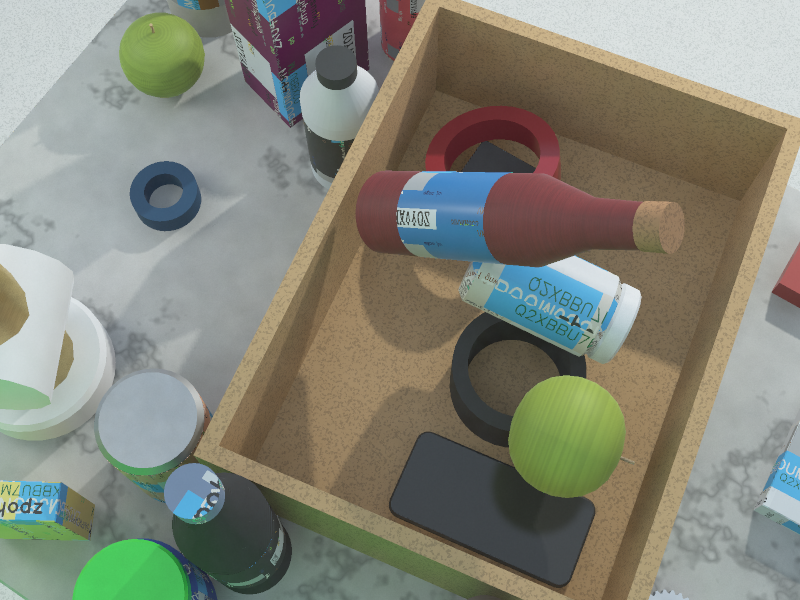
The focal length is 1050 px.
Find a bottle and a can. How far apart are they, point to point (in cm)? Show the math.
Bottle: pixel (505, 218), depth ≈ 65.4 cm
Can: pixel (150, 427), depth ≈ 70.2 cm
Difference in the image plane ≈ 26.8 cm
Depth difference = 70.2 - 65.4 = 4.8 cm
Straight-line distance = sqrt(difference in the image plane^2 + depth difference^2) = sqrt(26.8^2 + 4.8^2) = 27.2 cm
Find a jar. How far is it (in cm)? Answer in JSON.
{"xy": [557, 303], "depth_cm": 72.8}
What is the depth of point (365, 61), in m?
0.916
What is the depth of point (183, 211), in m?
0.862
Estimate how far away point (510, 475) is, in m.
0.788
